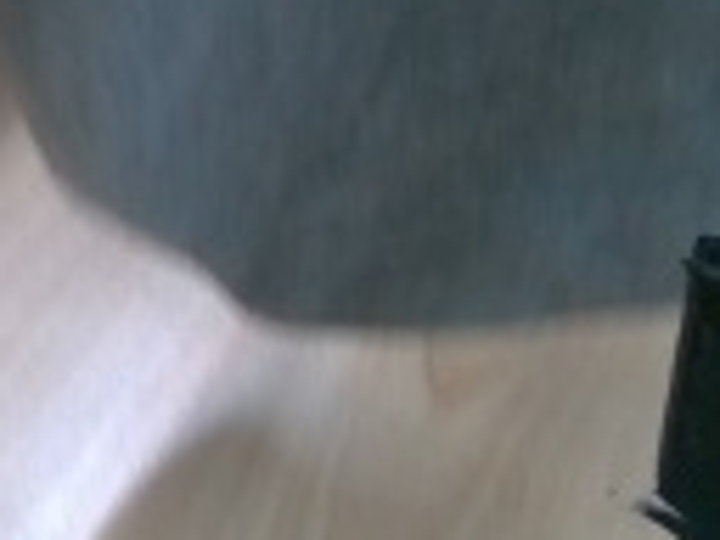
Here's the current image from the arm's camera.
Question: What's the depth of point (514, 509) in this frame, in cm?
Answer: about 23.2 cm

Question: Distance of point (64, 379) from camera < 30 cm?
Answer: yes

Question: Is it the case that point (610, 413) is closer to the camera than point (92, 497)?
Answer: no

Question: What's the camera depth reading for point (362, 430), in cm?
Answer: about 23.3 cm

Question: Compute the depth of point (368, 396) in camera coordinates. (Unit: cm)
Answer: about 23.8 cm

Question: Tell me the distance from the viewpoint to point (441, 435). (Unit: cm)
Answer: about 23.7 cm

